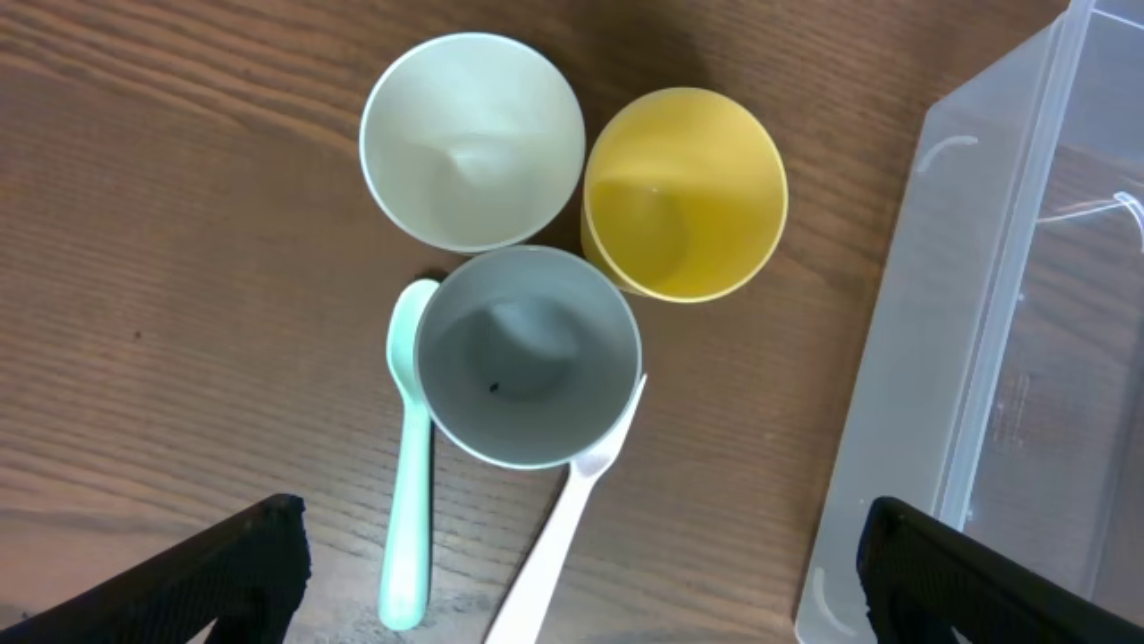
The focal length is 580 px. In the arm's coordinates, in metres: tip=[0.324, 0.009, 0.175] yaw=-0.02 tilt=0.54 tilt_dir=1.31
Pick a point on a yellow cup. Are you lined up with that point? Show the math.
Yellow cup: pixel (685, 177)
Where the gripper would land: (526, 432)
Gap right in the image ≈ 0.075 m
Gap up in the image ≈ 0.114 m
Image right, in the arm's axes = (cos(yaw), sin(yaw)) = (cos(-0.02), sin(-0.02)) = (1.000, -0.020)
Image up, in the arm's axes = (-sin(yaw), cos(yaw)) = (0.020, 1.000)
Move = gap right × image right + gap up × image up = 0.075 × (1.000, -0.020) + 0.114 × (0.020, 1.000) = (0.077, 0.113) m
New position = tip + move = (0.324, 0.009) + (0.077, 0.113) = (0.401, 0.122) m
Distance to move = √(0.077² + 0.113²) = 0.137 m
Lined up (within 0.02 m)? 0.137 ≥ 0.02, so no
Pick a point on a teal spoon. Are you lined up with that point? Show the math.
Teal spoon: pixel (403, 598)
Where the gripper would land: (526, 432)
Gap right in the image ≈ -0.052 m
Gap up in the image ≈ -0.082 m
Image right, in the arm's axes = (cos(yaw), sin(yaw)) = (cos(-0.02), sin(-0.02)) = (1.000, -0.020)
Image up, in the arm's axes = (-sin(yaw), cos(yaw)) = (0.020, 1.000)
Move = gap right × image right + gap up × image up = -0.052 × (1.000, -0.020) + (-0.082) × (0.020, 1.000) = (-0.054, -0.081) m
New position = tip + move = (0.324, 0.009) + (-0.054, -0.081) = (0.270, -0.072) m
Distance to move = √((-0.054)² + (-0.081)²) = 0.097 m
Lined up (within 0.02 m)? 0.097 ≥ 0.02, so no
